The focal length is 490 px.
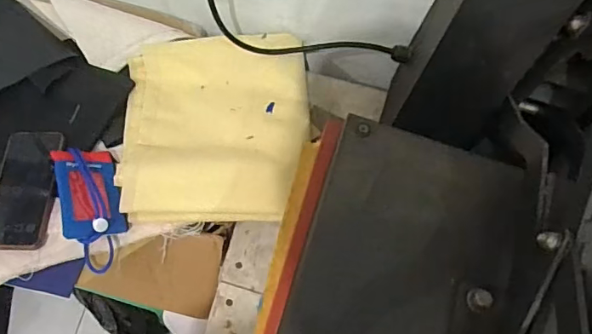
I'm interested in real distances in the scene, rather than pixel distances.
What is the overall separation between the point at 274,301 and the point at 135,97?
37.5 centimetres

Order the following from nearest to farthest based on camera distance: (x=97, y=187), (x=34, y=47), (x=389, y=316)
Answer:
1. (x=389, y=316)
2. (x=97, y=187)
3. (x=34, y=47)

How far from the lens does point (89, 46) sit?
68.9 cm

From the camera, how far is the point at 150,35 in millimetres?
687

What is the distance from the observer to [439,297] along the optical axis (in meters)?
0.444

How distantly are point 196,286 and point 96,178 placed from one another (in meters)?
0.197

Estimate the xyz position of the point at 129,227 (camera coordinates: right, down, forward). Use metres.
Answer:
(-0.206, 0.074, 0.576)

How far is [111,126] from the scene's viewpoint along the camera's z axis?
2.145ft

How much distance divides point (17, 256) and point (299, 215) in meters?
0.345

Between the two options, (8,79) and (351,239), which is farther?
(8,79)

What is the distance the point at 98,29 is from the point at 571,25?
56.6 cm

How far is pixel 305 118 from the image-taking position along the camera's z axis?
651 millimetres

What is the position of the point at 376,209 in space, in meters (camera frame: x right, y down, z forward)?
(0.072, 0.041, 0.478)

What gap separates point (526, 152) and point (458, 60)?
0.111 metres

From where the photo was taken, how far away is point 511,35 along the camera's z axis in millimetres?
506

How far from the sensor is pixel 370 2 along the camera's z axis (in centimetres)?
66.6

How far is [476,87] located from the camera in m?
0.558

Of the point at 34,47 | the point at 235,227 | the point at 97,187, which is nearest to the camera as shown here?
the point at 97,187

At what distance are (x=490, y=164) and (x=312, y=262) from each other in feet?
0.671

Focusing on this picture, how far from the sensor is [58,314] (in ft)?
3.516

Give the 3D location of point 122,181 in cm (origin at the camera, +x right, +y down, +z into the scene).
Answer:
(-21.1, 1.7, 56.9)

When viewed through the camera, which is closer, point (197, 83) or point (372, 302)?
point (372, 302)

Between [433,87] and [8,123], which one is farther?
[8,123]
